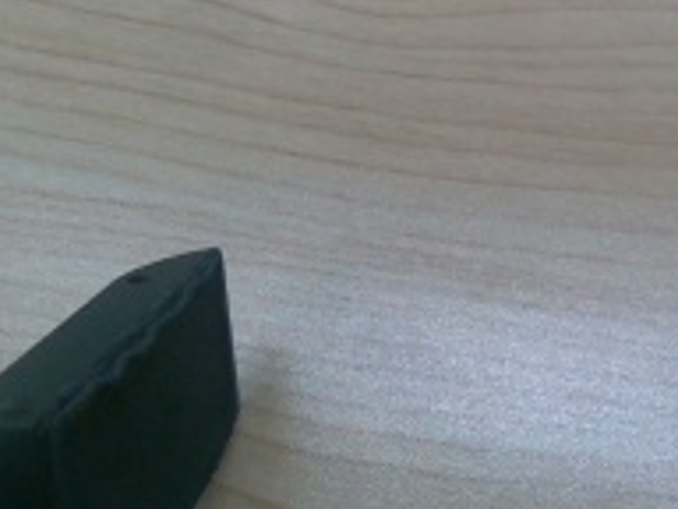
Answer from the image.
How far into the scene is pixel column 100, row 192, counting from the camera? That's 126 millimeters.
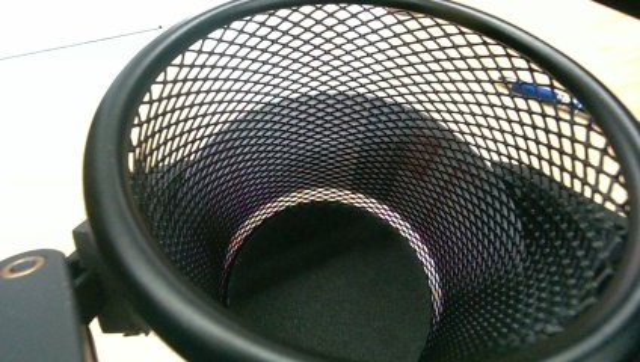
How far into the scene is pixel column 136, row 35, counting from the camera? That's 386 millimeters.
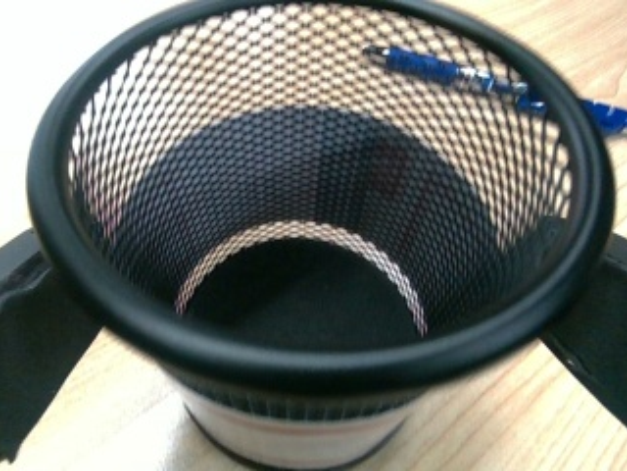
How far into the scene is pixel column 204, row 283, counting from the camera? That's 139 millimeters.
